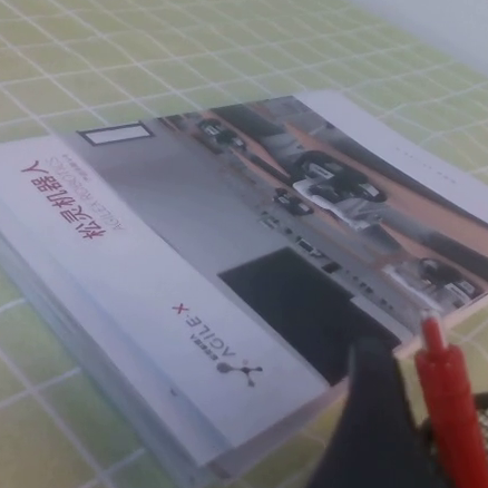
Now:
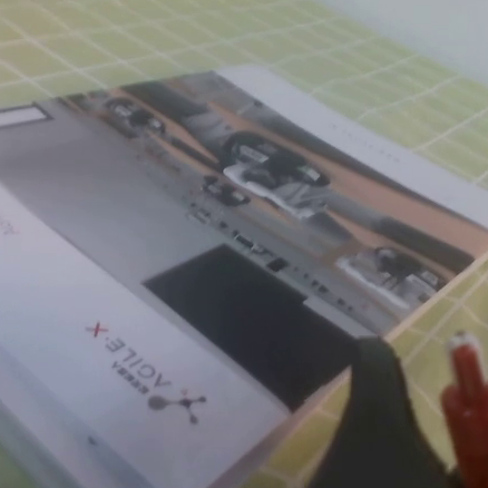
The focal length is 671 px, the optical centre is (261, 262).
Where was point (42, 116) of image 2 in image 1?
[146, 133]
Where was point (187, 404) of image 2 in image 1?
[247, 371]
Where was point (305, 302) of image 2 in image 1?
[352, 300]
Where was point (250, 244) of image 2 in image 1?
[310, 248]
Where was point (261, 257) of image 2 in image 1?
[318, 260]
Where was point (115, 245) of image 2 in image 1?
[198, 243]
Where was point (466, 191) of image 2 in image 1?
out of view
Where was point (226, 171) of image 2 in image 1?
[295, 185]
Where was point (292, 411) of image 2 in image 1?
[331, 385]
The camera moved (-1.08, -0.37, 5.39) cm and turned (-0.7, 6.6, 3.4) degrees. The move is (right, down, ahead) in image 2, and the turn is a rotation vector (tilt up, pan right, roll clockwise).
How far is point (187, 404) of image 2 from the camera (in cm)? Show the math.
Match in image 1: (247, 371)
Lens distortion: small
Corrected for the turn = (247, 371) rotated by (0.7, -6.6, -3.4) degrees = (176, 366)
Shift in y = 366 − 404 = -38 px
Pixels from centre = 366 − 262 = 104 px
Depth = (focal length × move down − pixels from centre × move ahead) ÷ shift = (671 × (-0.37) − 104 × 5.39) ÷ (-38) = (-248.27 − 560.56) ÷ (-38) = -808.83 ÷ (-38) = 21.3 cm
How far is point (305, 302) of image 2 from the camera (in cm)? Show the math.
Match in image 1: (352, 300)
Lens distortion: small
Corrected for the turn = (352, 300) rotated by (0.7, -6.6, -3.4) degrees = (276, 288)
Shift in x = 276 − 305 = -29 px
Pixels from centre = 276 − 261 = 15 px
Depth = (focal length × move right − pixels from centre × move ahead) ÷ shift = (671 × (-1.08) − 15 × 5.39) ÷ (-29) = (-724.68 − 80.85) ÷ (-29) = -805.53 ÷ (-29) = 27.8 cm
